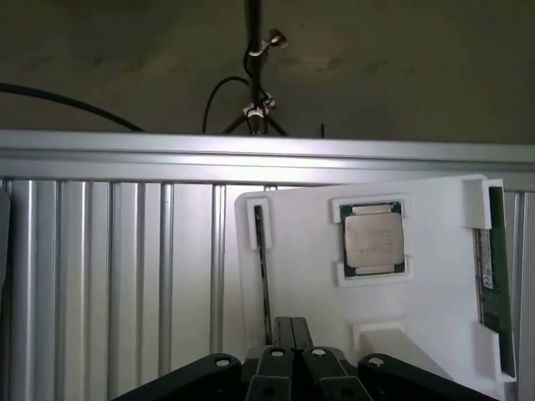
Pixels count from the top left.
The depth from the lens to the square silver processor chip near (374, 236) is 9.3in.
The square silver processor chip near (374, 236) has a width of 1.6in.
